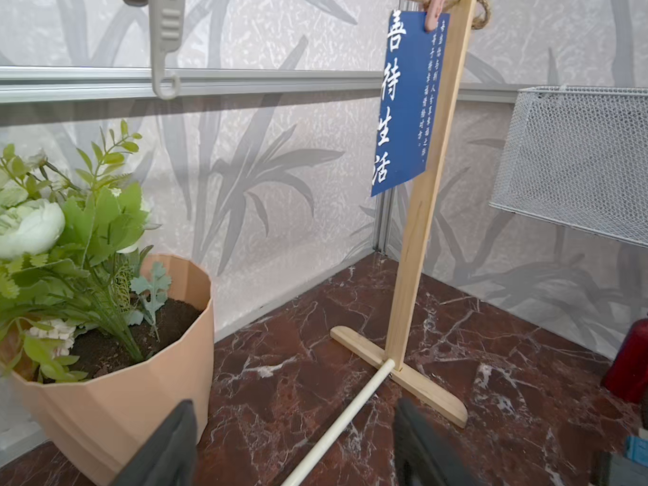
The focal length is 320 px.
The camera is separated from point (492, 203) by 58.8 cm.
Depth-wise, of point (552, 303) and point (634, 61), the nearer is point (634, 61).
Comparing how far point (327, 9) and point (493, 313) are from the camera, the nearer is point (327, 9).
